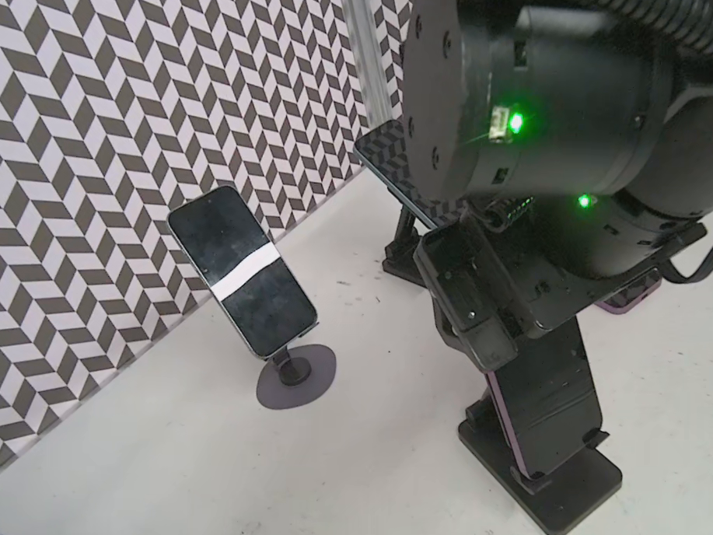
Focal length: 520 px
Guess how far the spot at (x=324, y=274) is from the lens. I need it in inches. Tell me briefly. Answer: It's roughly 26.0 inches from the lens.
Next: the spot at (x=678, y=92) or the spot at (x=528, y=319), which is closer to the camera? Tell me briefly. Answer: The spot at (x=678, y=92) is the nearer one.
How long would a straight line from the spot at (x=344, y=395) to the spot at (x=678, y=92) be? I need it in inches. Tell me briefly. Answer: Just about 15.6 inches.
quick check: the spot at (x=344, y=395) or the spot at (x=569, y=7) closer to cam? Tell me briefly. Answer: Should be the spot at (x=569, y=7).
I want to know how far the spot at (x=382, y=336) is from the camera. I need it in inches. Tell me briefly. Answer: It's about 21.2 inches away.
